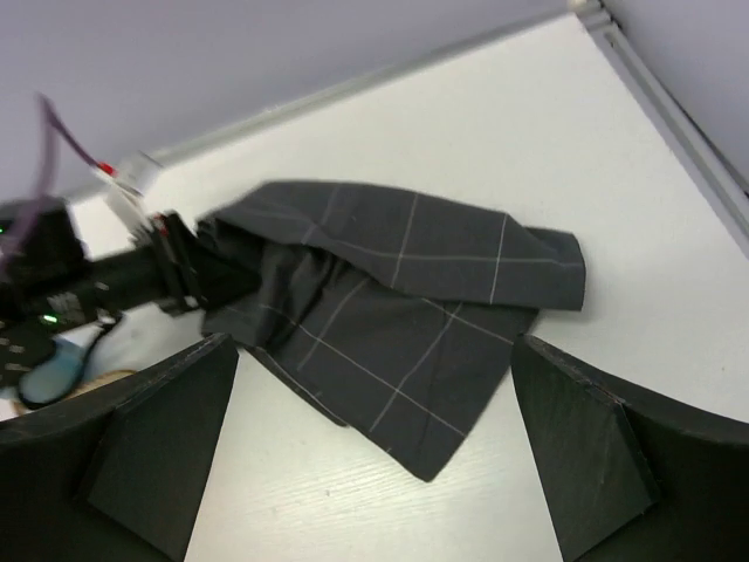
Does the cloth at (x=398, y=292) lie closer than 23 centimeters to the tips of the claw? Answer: no
